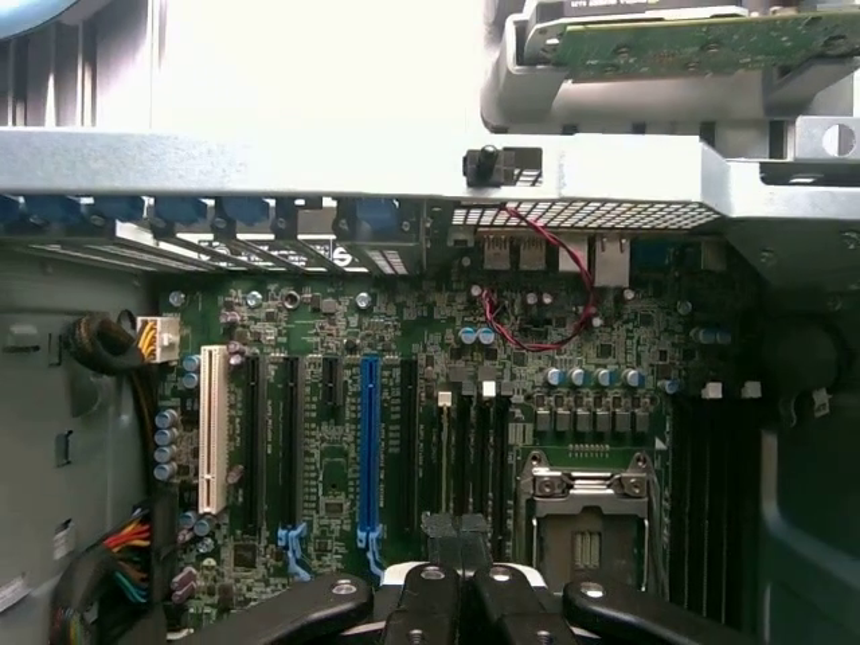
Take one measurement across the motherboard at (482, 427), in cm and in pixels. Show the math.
Real size ≈ 27.3 cm
Edges: (157, 452), (671, 414)
Apparent size = √((671 − 157)² + (452 − 414)²) = 515 px
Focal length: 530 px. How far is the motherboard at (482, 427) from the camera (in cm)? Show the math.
Depth = focal length × real size / apparent size = 530 × 27.3 / 515 = 28.1 cm
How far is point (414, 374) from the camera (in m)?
0.28
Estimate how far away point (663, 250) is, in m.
0.28
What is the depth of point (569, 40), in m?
0.23
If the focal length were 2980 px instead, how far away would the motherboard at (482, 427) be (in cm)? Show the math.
Depth = focal length × real size / apparent size = 2980 × 27.3 / 515 = 158.0 cm
